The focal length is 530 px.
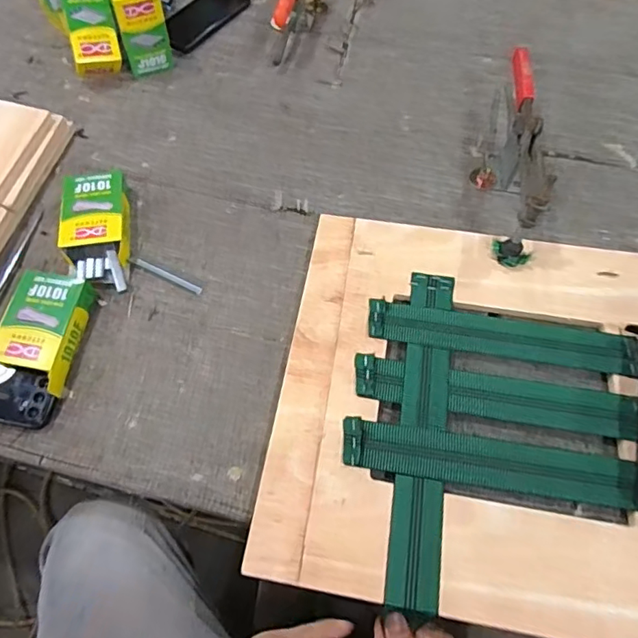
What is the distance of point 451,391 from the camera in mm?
556

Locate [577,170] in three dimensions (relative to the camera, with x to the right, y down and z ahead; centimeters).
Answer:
(32.8, -19.1, 70.5)

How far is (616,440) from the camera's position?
54.6cm

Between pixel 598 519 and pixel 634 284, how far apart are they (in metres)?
0.261

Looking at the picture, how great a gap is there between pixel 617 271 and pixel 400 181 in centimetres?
27.0

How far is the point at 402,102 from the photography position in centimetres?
76.3

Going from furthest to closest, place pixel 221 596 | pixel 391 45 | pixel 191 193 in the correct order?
pixel 221 596, pixel 391 45, pixel 191 193

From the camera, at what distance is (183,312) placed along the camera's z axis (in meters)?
0.595

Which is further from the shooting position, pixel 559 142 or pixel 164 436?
pixel 559 142

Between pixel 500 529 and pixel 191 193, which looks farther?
pixel 191 193

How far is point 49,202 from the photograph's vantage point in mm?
667

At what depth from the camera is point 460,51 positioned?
31.74 inches

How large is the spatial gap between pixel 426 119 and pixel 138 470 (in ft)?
1.928

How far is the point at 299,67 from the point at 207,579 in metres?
0.892

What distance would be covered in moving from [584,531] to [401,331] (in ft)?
0.800

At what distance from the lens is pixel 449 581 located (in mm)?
476

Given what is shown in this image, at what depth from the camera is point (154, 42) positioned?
728 mm

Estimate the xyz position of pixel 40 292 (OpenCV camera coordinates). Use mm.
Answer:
(-309, -30, 562)

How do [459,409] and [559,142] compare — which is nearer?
[459,409]

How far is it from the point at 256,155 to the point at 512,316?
0.388 metres

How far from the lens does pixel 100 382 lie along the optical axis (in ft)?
1.826

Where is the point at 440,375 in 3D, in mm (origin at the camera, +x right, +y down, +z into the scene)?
(122, 57, 562)

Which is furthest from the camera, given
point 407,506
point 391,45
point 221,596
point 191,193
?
point 221,596
